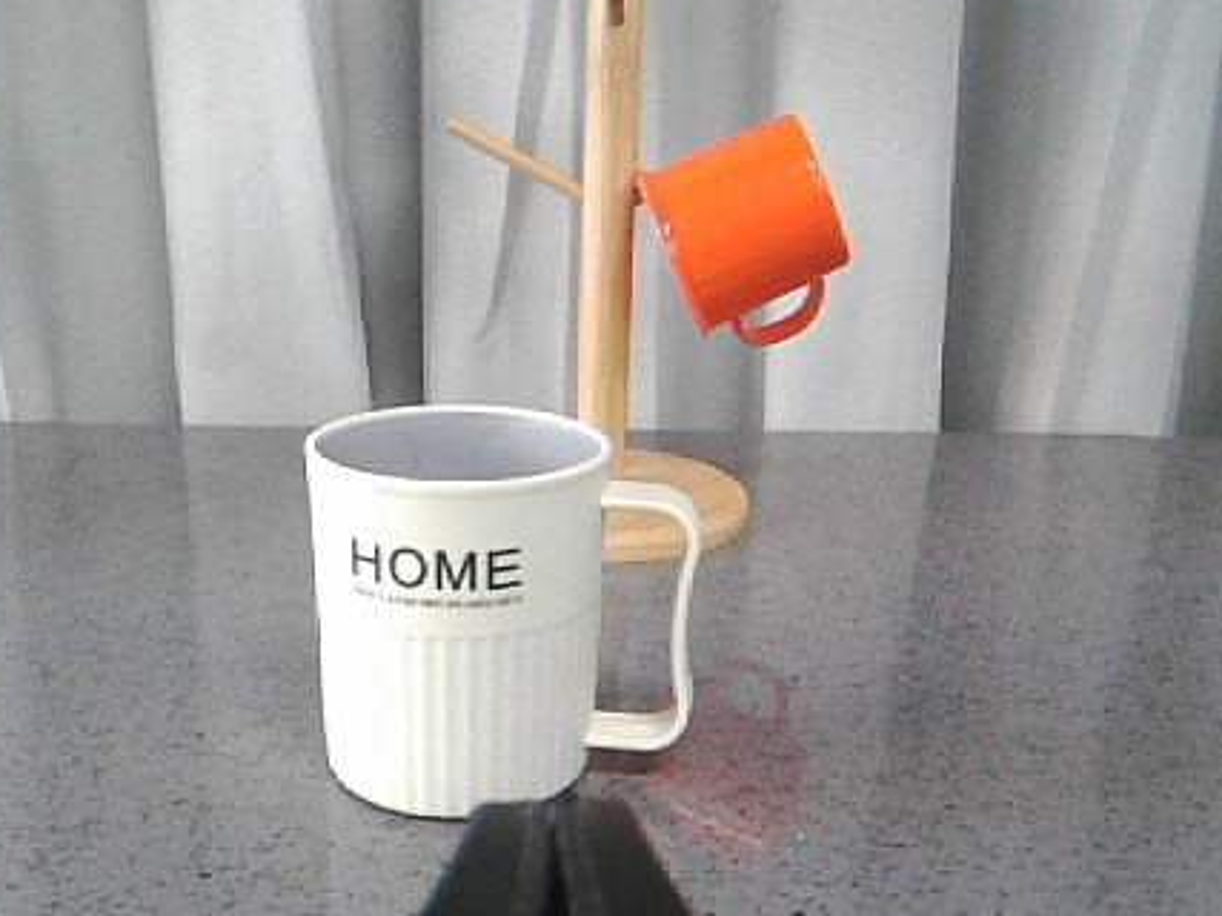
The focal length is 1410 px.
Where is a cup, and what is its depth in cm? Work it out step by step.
Location: (748, 221)
Edges: (677, 271), (833, 207)
Size in the image = sqrt((833 - 677)**2 + (271 - 207)**2) = 169 px
Physical size ~ 6.6 cm
Depth = focal length * physical size / size in the image = 1410 * 6.6 / 169 = 55.1 cm
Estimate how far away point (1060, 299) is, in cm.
73.4
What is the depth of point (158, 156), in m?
0.74
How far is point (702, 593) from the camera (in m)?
0.54
